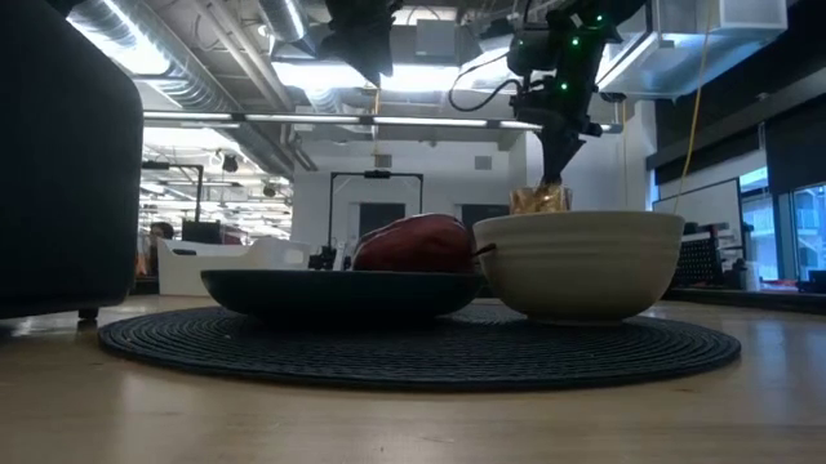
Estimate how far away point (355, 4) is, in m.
0.549
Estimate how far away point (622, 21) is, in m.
0.584
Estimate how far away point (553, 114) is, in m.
0.539
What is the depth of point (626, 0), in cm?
54.7
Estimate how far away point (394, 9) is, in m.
0.615
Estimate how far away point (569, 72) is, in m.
0.580
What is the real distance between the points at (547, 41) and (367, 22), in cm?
25.7
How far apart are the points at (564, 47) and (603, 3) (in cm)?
6.7
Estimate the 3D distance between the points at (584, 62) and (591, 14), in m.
0.061
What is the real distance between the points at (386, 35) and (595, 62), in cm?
28.7
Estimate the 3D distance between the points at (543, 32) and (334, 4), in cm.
29.7
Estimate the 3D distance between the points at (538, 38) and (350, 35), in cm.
27.0
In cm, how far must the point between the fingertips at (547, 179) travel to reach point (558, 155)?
4.5
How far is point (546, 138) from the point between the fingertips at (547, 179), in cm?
6.5
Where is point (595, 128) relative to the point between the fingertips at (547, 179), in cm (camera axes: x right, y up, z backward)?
7.2, 7.9, 0.3
